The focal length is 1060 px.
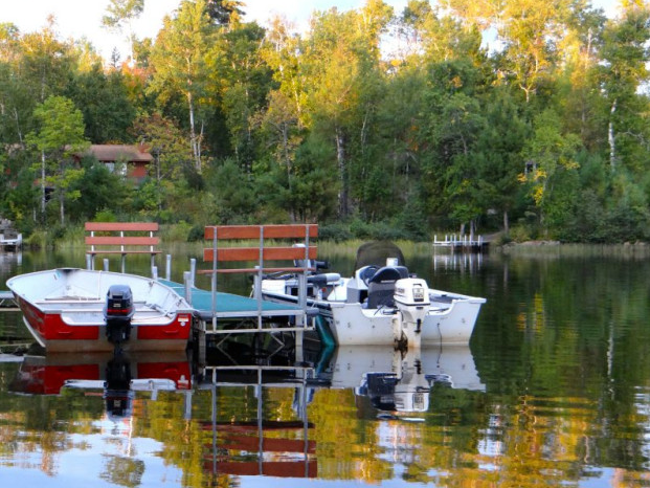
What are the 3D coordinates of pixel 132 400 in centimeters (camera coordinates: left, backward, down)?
(253, -1388, 205)

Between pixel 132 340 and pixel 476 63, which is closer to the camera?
pixel 132 340

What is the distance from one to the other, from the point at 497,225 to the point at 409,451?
2320 inches

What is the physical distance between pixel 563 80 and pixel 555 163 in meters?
12.1

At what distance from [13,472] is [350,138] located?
63.3m

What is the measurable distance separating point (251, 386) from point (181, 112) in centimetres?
6299

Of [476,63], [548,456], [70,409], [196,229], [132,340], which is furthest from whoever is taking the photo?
[476,63]

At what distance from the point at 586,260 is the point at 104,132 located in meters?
41.4

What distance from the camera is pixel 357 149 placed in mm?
71767

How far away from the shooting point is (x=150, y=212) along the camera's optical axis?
6644cm

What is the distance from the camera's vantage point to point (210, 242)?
54193 millimetres

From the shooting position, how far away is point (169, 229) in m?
61.5

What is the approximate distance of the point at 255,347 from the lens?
20.3m

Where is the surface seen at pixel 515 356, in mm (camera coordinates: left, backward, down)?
(-3264, -18331, 1929)

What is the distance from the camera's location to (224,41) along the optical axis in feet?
252

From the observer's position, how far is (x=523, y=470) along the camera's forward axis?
33.7 ft

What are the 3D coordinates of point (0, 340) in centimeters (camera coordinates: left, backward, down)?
(614, -1995, 183)

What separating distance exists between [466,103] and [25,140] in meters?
27.5

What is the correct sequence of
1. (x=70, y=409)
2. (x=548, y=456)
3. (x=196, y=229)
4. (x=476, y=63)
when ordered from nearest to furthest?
(x=548, y=456)
(x=70, y=409)
(x=196, y=229)
(x=476, y=63)

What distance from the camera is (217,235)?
18374 millimetres

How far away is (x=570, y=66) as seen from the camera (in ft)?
253

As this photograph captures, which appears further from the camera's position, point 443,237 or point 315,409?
point 443,237
